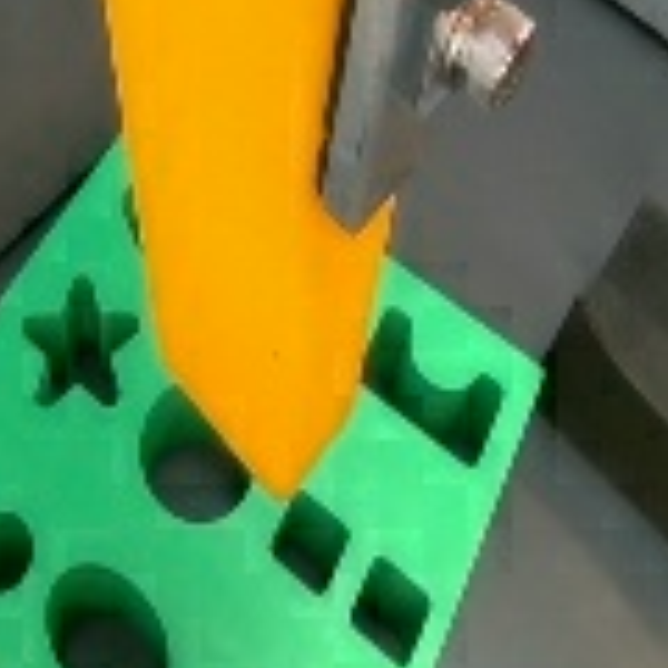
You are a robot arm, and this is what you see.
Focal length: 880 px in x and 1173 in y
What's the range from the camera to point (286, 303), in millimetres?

173 mm

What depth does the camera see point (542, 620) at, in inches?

17.5 in

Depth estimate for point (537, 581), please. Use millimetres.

450 mm

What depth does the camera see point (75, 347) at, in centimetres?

43.0 cm

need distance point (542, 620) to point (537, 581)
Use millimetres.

14 mm

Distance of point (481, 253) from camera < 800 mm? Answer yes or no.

yes

